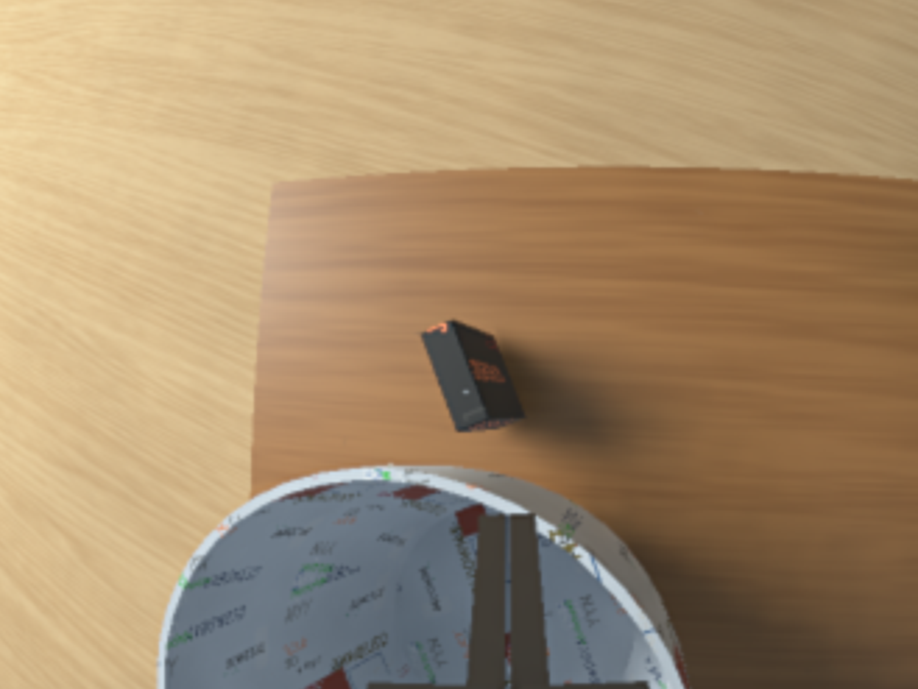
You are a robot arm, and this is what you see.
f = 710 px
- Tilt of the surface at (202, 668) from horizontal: 87°
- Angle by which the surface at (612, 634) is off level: 0°
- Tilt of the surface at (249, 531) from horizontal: 87°
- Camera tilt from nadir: 18°
